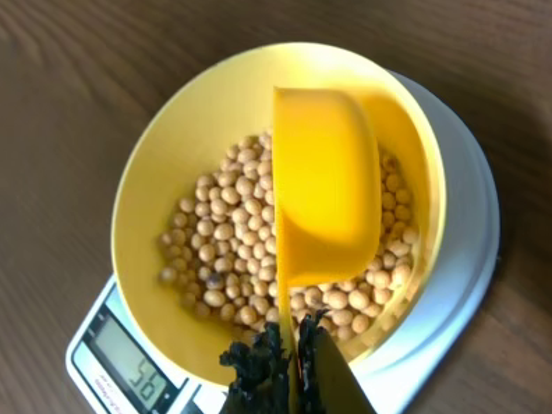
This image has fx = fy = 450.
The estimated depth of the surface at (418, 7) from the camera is 246 millimetres.
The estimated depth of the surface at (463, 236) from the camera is 165 millimetres.
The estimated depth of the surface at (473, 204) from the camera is 167 millimetres.
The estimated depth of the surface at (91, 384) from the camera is 236 millimetres.
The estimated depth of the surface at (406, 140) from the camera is 153 millimetres.
